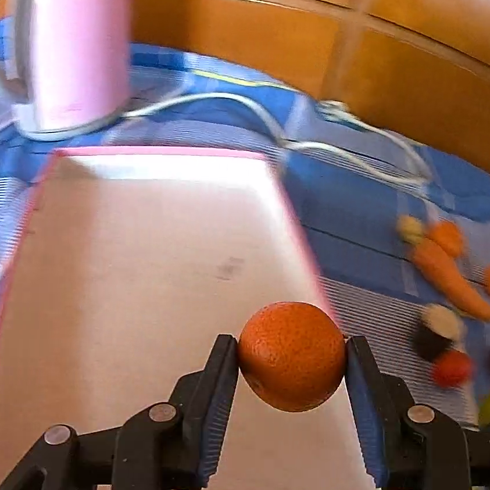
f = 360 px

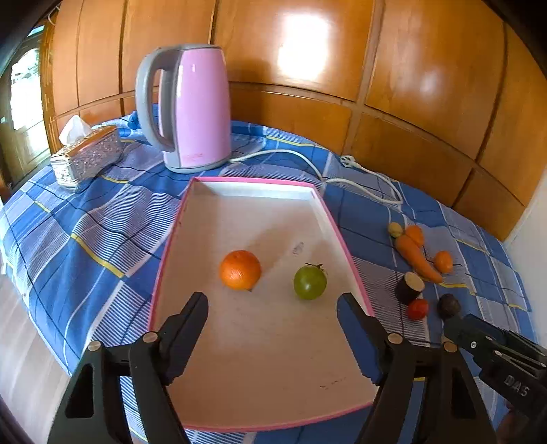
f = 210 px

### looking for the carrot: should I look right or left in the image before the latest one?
right

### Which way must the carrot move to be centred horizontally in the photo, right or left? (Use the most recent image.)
left

